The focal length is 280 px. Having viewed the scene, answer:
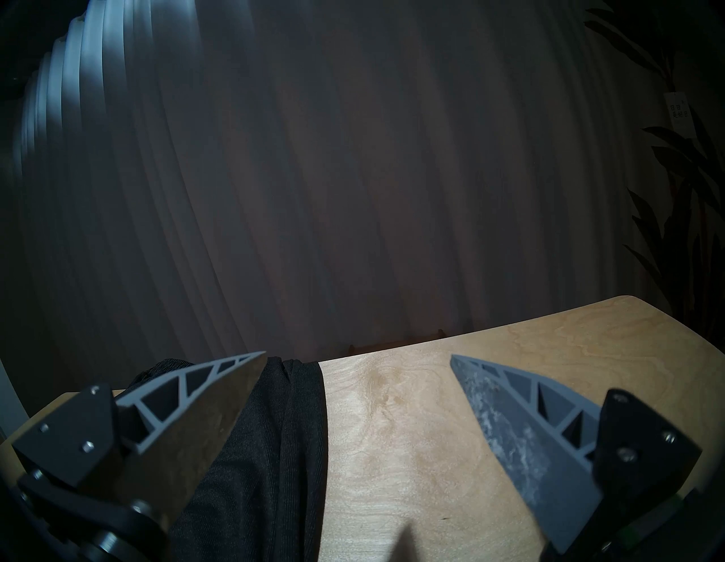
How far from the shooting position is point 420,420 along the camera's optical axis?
0.233 m

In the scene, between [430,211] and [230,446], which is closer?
[230,446]

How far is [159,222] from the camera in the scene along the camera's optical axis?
3.535 feet

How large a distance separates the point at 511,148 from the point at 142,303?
1659 mm

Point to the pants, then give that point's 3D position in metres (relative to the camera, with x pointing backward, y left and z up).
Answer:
[274, 451], at (-0.221, 0.071, -0.148)

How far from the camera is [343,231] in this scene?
100.1 centimetres

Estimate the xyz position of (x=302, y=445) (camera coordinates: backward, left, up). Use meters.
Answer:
(-0.224, 0.048, -0.143)

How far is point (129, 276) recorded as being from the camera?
1.185 metres

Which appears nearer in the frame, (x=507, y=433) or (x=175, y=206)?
(x=507, y=433)

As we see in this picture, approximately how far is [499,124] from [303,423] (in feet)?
3.037

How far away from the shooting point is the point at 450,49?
28.54 inches

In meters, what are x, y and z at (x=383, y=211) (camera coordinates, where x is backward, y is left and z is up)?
(-0.946, -0.086, 0.233)

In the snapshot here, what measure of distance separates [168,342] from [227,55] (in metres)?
1.284

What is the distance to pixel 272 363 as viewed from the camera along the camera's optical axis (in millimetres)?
361

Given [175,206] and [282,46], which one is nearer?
[282,46]

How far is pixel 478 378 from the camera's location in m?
0.087

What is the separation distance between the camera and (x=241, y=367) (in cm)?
9.1

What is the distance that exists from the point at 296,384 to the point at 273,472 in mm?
114
